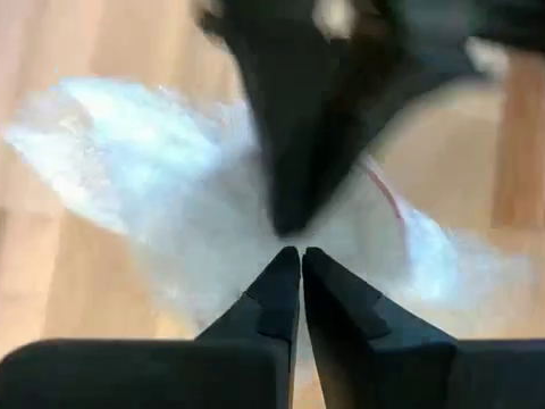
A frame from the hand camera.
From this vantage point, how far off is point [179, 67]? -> 22.8 centimetres
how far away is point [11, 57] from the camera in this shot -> 22.1 centimetres
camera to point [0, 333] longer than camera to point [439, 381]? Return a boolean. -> true
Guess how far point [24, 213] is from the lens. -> 21.8 centimetres
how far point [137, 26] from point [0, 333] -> 20.1 centimetres
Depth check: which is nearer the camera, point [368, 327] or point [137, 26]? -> point [368, 327]
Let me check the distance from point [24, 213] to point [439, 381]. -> 24.5 centimetres
